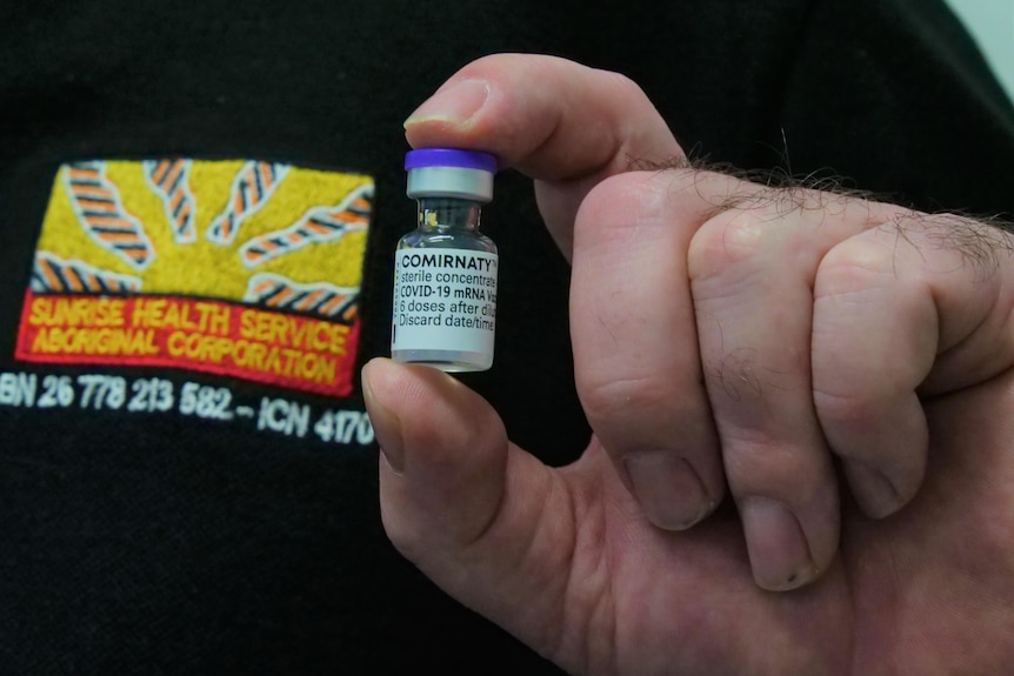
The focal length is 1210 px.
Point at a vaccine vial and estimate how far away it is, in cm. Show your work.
Position in the image: (447, 263)
Opposite edges: (442, 369), (449, 148)
Span in the image = √((449 - 442)² + (369 - 148)²) = 221 px
Physical span ≈ 3.7 cm
Depth = focal length · physical span / span in the image = 1210 · 3.7 / 221 = 20.3 cm
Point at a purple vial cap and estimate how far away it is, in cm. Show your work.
Position in the image: (449, 159)
Opposite edges: (405, 156), (495, 161)
Span in the image = √((495 - 405)² + (161 - 156)²) = 90 px
Physical span ≈ 1.5 cm
Depth = focal length · physical span / span in the image = 1210 · 1.5 / 90 = 20.2 cm
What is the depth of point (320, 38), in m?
0.274
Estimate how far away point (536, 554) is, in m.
0.217
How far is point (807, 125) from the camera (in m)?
0.282
